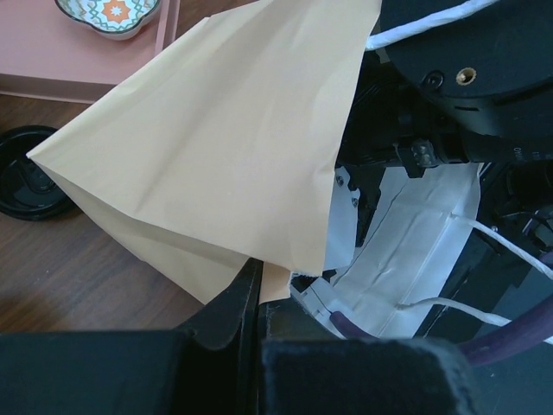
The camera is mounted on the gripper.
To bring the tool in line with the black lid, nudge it left.
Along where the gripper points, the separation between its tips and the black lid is 14 cm.
